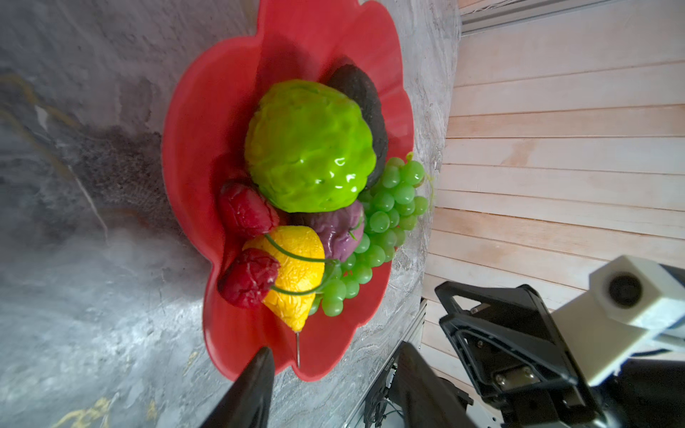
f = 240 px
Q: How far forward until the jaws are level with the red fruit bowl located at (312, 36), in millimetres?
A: about 119 millimetres
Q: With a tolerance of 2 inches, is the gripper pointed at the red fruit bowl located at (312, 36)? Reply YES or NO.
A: NO
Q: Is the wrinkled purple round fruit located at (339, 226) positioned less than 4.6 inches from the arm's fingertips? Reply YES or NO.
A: YES
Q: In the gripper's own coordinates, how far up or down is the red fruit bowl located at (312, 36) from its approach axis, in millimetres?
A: up 116 millimetres
